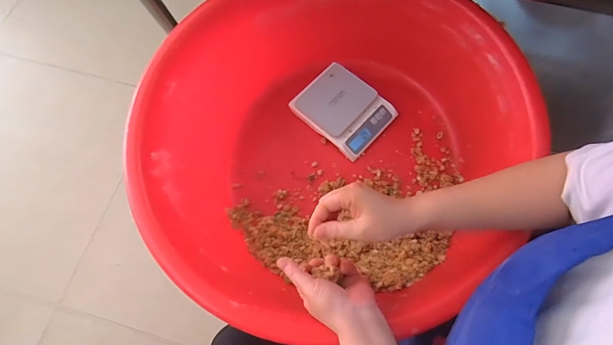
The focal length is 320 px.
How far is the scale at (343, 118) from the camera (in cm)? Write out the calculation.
Edge pixels: (311, 82), (378, 137)
Actual size: about 18.8 cm
Size in pixels = sqrt((378 - 311)^2 + (137 - 82)^2) = 87 px
Depth = focal length * actual size / size in pixels = 320 * 18.8 / 87 = 69.1 cm
